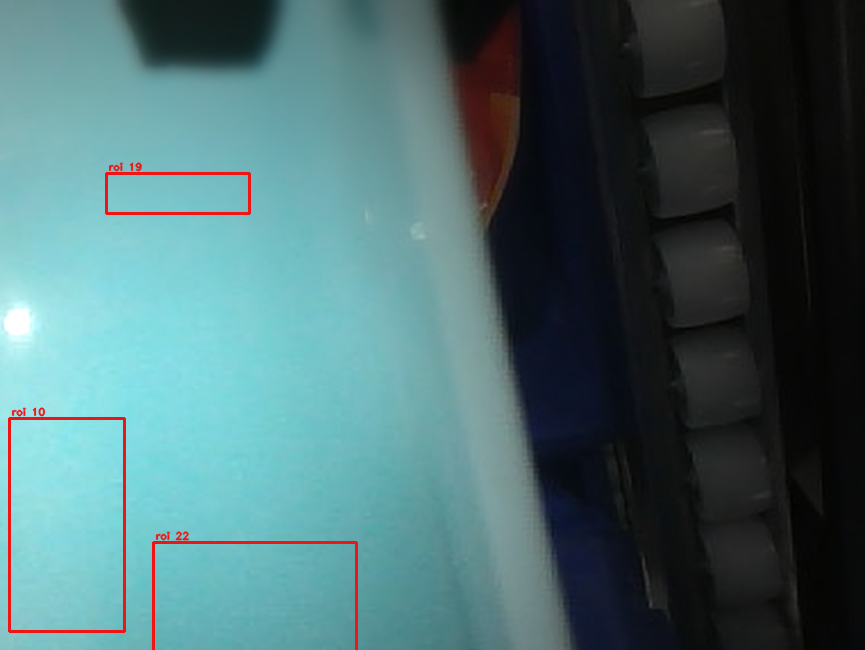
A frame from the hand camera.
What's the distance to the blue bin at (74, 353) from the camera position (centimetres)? 19.1 cm
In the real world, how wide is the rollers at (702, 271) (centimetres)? 2.5 cm
